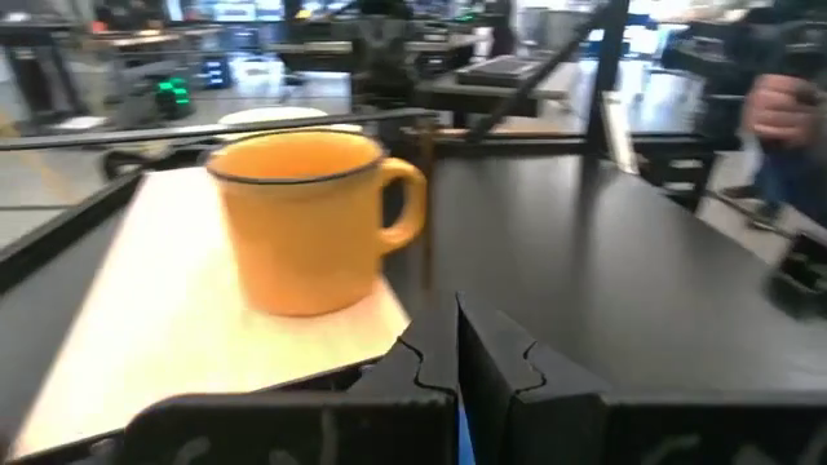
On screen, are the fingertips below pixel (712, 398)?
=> no
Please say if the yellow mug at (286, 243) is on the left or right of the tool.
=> left
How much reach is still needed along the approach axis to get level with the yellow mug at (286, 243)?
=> around 133 mm
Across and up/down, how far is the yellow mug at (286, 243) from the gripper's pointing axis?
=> left by 87 mm; down by 32 mm
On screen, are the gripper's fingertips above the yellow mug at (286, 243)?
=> no
